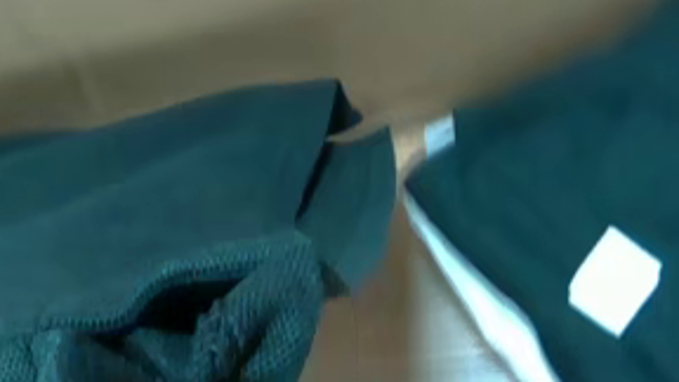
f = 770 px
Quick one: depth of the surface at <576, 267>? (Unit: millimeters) Around 406 millimeters
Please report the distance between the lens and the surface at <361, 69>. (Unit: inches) Around 18.9 inches
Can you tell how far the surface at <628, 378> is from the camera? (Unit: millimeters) Around 380 millimeters
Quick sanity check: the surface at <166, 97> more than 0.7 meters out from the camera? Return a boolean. False
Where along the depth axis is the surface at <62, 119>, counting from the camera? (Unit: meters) Around 0.455 meters
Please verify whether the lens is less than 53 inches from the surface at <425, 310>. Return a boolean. True
